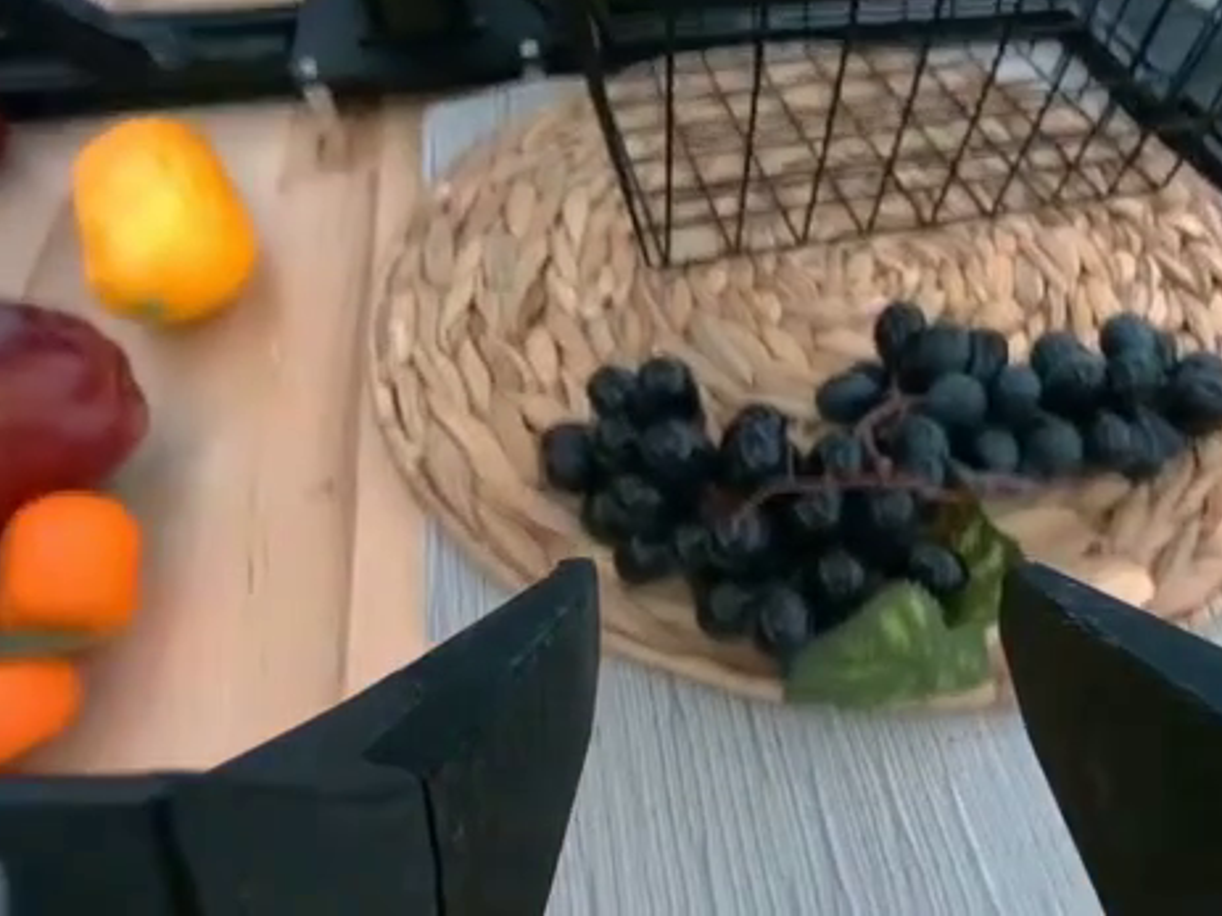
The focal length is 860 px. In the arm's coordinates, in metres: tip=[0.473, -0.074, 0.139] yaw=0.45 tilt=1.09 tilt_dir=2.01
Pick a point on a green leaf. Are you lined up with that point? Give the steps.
Green leaf: pixel (893, 661)
Where the gripper would land if lowered straight down: (763, 894)
Gap right in the image ≈ 0.032 m
Gap up in the image ≈ 0.045 m
Image right, in the arm's axes = (cos(yaw), sin(yaw)) = (cos(0.45), sin(0.45)) = (0.900, 0.435)
Image up, in the arm's axes = (-sin(yaw), cos(yaw)) = (-0.435, 0.900)
Move = gap right · image right + gap up · image up = 0.032 · (0.900, 0.435) + 0.045 · (-0.435, 0.900) = (0.009, 0.054) m
New position = tip + move = (0.473, -0.074) + (0.009, 0.054) = (0.482, -0.020) m
Distance to move = √(0.009² + 0.054²) = 0.055 m
Lined up (within 0.02 m)? 0.055 ≥ 0.02, so no
